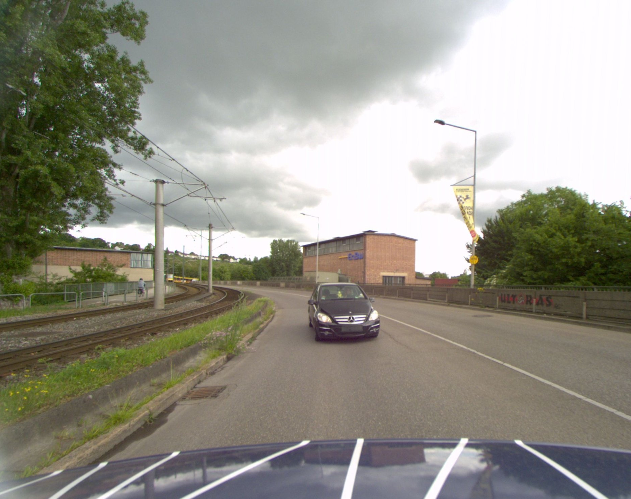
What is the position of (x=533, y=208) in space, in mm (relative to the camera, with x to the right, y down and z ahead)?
(22377, -4302, 28890)

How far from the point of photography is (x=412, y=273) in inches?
2013

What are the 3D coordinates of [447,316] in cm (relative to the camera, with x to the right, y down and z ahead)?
(588, 295, 1255)

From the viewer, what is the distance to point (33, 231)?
18.5 meters

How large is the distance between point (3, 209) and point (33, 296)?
4637 mm

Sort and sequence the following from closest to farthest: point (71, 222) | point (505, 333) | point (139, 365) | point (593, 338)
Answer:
1. point (139, 365)
2. point (593, 338)
3. point (505, 333)
4. point (71, 222)

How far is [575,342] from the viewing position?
6619 mm

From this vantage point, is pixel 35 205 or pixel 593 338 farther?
pixel 35 205

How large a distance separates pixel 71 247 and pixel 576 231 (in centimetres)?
5780

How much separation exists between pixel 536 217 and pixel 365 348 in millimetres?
25470

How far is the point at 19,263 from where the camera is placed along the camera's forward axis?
18575 mm

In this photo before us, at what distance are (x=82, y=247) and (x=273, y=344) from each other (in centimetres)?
5052

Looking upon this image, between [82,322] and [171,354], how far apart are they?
29.7 ft

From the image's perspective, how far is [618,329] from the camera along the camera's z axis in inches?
281

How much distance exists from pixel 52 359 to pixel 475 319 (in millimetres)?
12945

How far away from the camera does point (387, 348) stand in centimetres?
734

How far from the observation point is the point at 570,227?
16680 millimetres

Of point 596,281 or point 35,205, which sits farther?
point 35,205

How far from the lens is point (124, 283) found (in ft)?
104

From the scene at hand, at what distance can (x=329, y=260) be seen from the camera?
189ft

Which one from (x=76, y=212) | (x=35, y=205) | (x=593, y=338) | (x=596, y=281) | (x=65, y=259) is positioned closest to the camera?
(x=593, y=338)

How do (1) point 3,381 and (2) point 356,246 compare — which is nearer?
(1) point 3,381

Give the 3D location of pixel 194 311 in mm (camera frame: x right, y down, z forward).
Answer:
(-6099, 3336, 17058)
